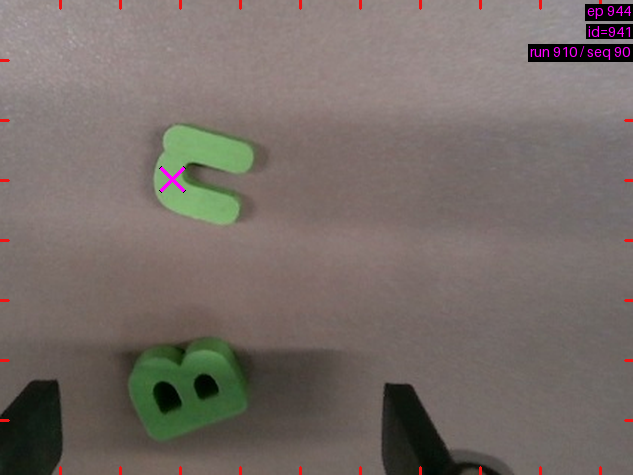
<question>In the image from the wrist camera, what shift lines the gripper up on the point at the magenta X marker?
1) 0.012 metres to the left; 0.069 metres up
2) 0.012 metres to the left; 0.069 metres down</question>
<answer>1) 0.012 metres to the left; 0.069 metres up</answer>
